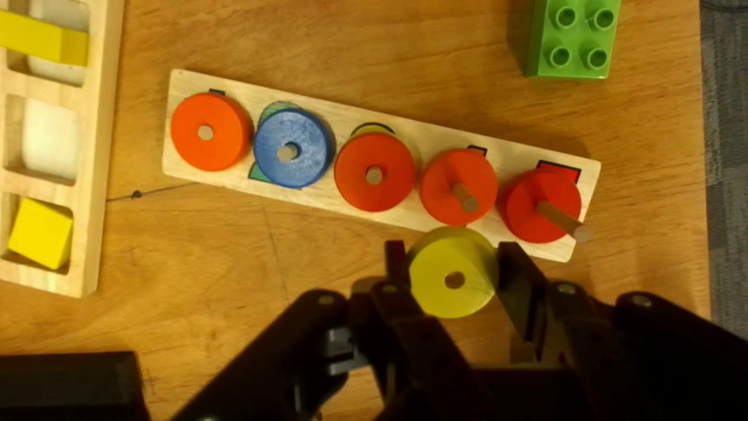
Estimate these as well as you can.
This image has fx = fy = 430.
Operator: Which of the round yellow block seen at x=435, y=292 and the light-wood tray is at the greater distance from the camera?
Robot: light-wood tray
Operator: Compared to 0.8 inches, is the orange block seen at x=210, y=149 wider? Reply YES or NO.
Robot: YES
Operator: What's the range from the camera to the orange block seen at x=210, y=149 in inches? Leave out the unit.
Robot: 8.3
